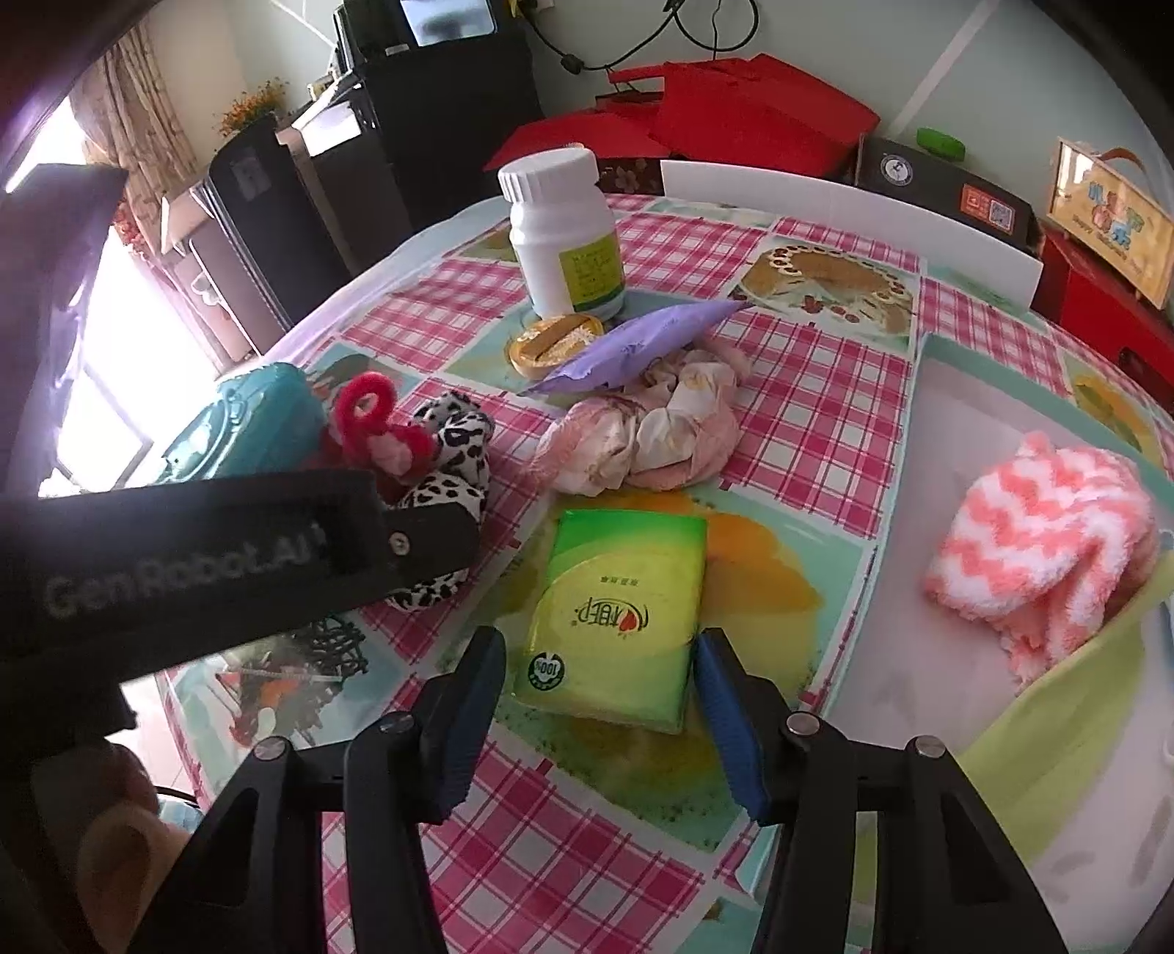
How wide is the small green packet where the fingers would close on it?
4.4 cm
What's the camera's distance to the white bottle?
19.5 cm
